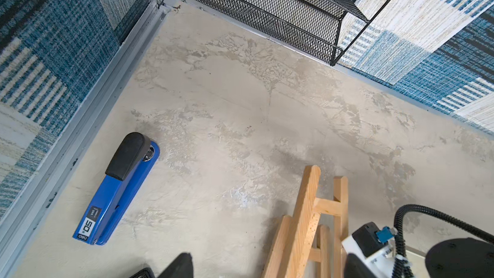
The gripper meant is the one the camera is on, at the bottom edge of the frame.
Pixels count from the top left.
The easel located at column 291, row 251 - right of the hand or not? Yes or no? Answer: yes
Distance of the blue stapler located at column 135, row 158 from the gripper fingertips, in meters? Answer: 0.266 meters
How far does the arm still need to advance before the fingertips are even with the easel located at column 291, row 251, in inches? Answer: 4.0 inches
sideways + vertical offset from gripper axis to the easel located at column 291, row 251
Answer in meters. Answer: 0.024 meters right and 0.124 meters down
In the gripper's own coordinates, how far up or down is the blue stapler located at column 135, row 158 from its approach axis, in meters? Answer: 0.050 meters down
